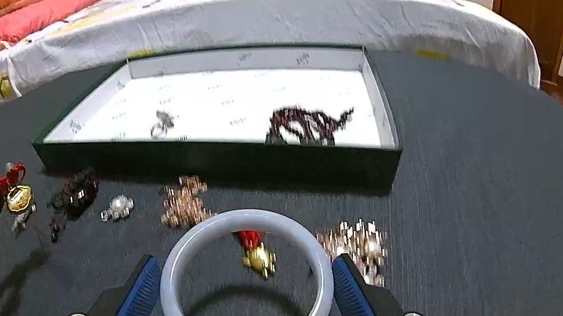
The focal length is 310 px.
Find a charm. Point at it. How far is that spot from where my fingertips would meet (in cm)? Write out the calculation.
Where the fingertips would meet: pixel (249, 267), depth ≈ 12.9 cm
Charm: pixel (259, 257), depth ≈ 17.4 cm
Forward = object depth - fingertip depth = 17.4 - 12.9 = 4.5 cm
Right of the fingertips ≈ 0.6 cm
Down from the fingertips ≈ 0.7 cm
Distance = √(forward² + right² + down²) = √(4.5² + 0.6² + 0.7²) = 4.6 cm
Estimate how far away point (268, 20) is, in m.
0.512
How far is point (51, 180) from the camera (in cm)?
26.6
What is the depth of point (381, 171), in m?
0.200
